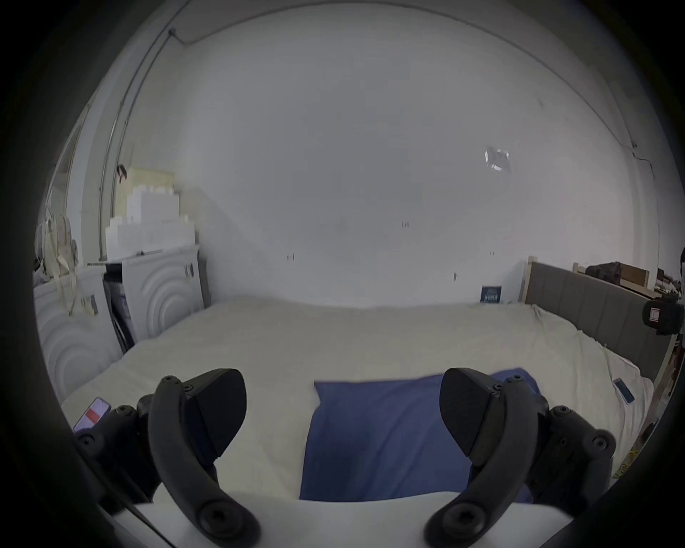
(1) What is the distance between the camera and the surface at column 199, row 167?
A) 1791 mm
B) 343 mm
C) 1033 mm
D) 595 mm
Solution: C
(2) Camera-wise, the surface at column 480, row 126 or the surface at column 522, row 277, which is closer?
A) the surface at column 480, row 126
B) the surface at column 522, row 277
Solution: A
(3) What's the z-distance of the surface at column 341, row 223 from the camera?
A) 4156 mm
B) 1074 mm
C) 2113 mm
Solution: B
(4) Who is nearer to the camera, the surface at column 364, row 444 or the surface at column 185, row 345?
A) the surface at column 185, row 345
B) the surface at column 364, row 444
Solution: B
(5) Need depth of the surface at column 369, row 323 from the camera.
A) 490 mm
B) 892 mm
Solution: B
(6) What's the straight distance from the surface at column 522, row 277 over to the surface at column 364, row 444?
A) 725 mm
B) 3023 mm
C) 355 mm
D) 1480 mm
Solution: D
